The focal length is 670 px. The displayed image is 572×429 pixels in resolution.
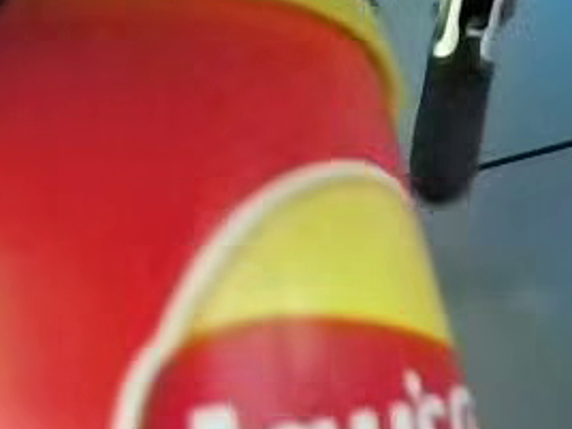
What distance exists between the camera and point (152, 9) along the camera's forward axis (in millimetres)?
68

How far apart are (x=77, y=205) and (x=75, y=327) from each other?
0.01 meters

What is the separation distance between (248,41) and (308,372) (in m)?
0.03

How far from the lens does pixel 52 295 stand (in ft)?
0.18

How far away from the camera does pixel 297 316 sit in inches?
2.38

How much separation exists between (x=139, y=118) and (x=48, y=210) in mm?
12

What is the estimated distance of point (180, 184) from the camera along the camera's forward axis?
6.2 centimetres

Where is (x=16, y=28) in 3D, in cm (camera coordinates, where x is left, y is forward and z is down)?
(2.5, 6.3, -1.7)

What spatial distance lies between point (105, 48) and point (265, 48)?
1.7 centimetres

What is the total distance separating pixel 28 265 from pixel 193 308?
0.046 ft

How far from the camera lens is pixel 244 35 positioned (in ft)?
0.23

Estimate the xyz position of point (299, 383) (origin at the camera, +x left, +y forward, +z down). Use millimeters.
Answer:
(-1, 58, 14)

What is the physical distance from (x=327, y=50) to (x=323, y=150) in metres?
0.01

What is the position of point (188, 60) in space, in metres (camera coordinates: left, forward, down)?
(0.010, 0.067, -0.015)

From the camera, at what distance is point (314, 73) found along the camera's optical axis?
0.242 ft

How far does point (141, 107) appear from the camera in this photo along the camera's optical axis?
0.06 meters

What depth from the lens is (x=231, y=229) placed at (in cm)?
6.2

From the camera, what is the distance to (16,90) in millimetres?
62
